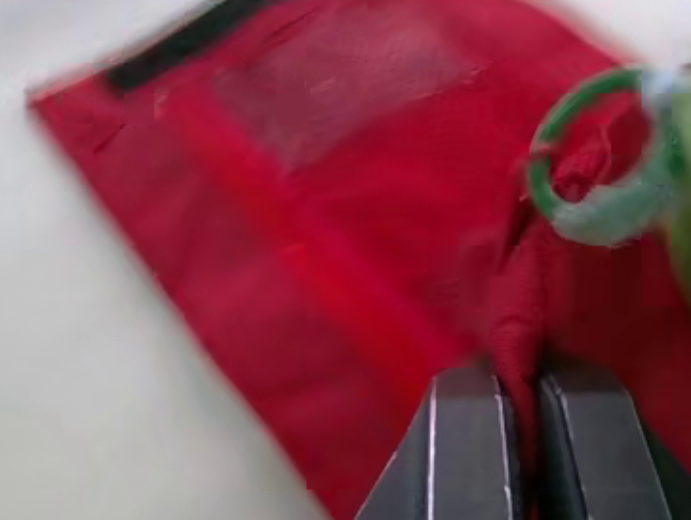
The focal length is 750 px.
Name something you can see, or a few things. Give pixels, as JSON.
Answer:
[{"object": "red pouch", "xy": [316, 202]}]

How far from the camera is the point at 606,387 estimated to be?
73 millimetres

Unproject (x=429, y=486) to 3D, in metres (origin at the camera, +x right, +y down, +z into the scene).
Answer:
(0.007, 0.020, 0.063)

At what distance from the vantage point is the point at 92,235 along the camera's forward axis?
23.8 cm

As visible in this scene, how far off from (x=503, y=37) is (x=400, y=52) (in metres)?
0.04

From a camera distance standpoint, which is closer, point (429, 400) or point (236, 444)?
point (429, 400)

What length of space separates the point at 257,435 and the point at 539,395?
12.0 centimetres

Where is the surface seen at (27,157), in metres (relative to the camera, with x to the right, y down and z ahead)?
(-0.106, -0.034, 0.267)

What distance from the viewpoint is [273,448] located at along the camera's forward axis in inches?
7.10

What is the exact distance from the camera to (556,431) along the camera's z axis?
68 mm

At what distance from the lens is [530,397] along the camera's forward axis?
76mm

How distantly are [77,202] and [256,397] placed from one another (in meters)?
0.10

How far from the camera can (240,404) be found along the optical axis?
0.625ft

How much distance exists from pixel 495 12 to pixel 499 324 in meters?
0.21

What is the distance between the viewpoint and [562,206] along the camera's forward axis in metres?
0.09

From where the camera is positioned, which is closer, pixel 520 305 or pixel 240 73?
pixel 520 305

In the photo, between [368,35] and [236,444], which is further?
[368,35]

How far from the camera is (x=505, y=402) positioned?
0.07 m
